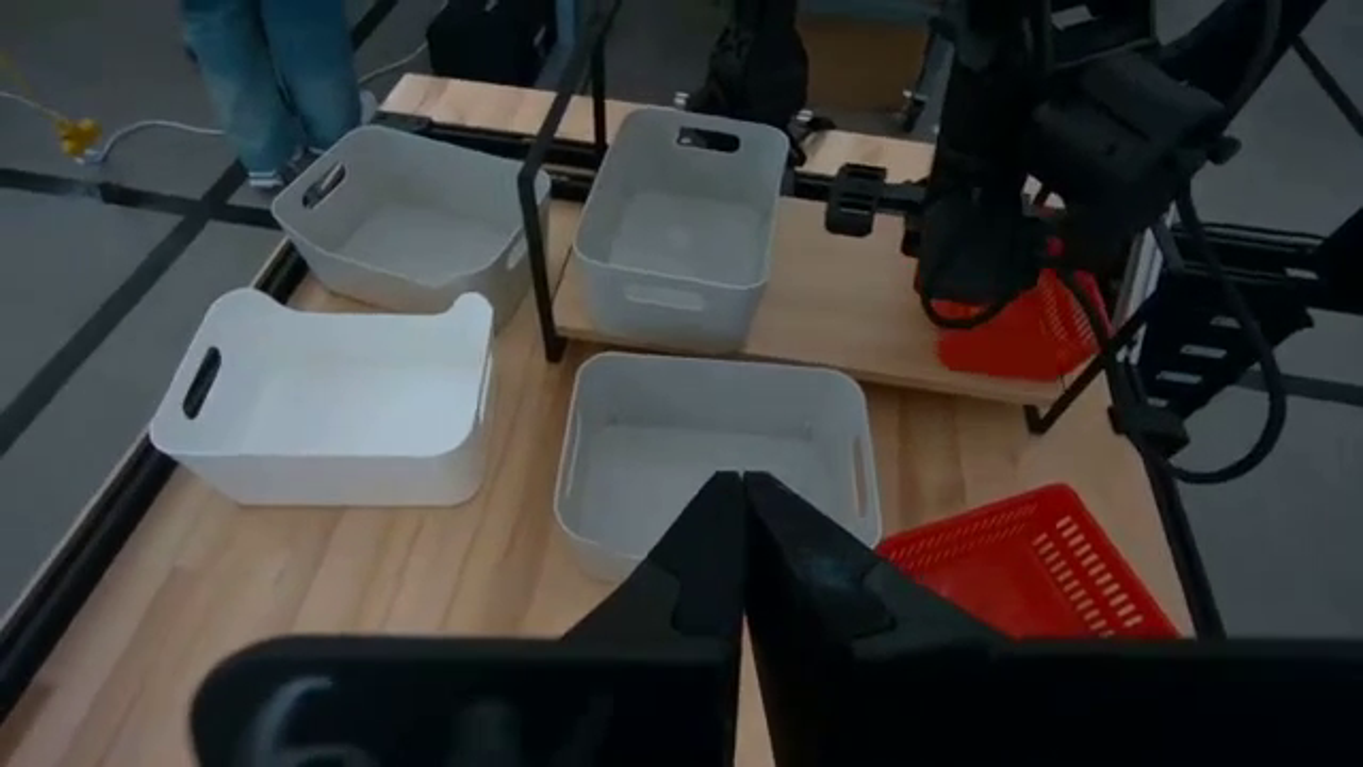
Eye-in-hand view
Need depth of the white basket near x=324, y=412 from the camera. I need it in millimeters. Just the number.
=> 516
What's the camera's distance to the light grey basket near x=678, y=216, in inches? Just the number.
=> 23.8
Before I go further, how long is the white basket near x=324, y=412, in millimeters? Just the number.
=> 206
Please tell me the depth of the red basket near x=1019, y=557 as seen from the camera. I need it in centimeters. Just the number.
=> 49.1
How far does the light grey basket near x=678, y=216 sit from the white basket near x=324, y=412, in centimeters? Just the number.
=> 32.7
